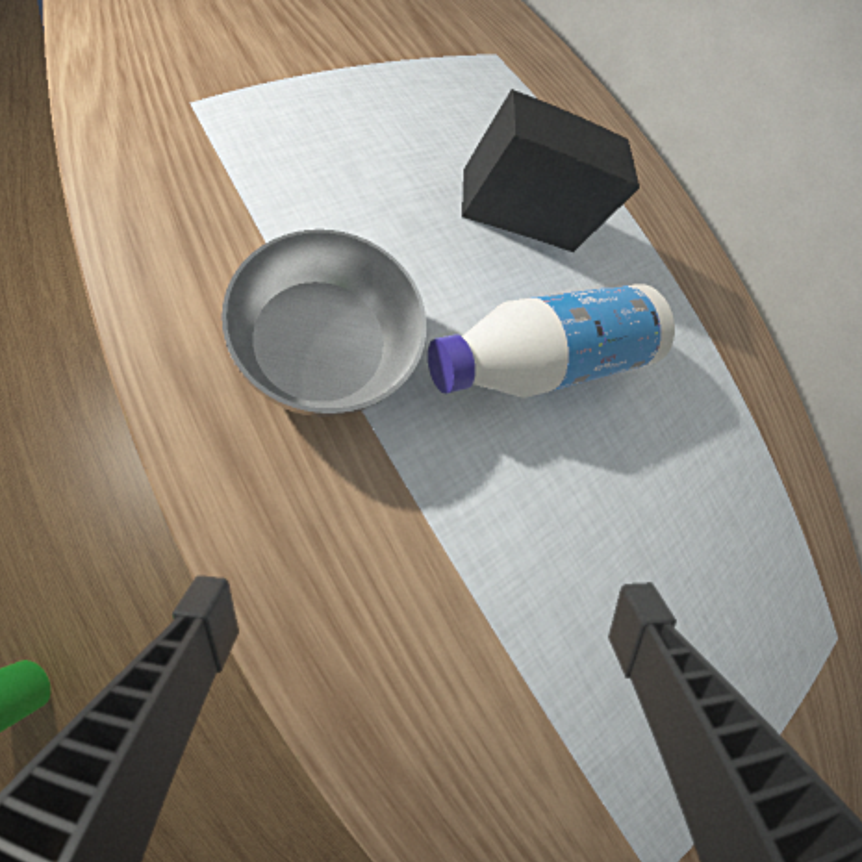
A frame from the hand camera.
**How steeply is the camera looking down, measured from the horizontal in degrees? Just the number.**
66

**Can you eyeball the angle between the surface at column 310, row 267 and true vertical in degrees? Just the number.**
34

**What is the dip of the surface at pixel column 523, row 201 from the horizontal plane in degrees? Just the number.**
90

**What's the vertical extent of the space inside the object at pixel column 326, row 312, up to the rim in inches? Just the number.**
1.2

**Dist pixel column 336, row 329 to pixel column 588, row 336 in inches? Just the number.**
5.6

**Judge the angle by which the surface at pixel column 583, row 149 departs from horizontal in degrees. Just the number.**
1

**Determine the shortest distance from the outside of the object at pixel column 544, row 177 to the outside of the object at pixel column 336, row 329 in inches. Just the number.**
3.6

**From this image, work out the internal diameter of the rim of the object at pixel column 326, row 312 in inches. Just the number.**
3.9

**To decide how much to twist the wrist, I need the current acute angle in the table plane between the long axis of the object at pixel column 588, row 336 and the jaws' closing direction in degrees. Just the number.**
21

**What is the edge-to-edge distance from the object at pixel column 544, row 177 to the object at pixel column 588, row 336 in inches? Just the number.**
1.8

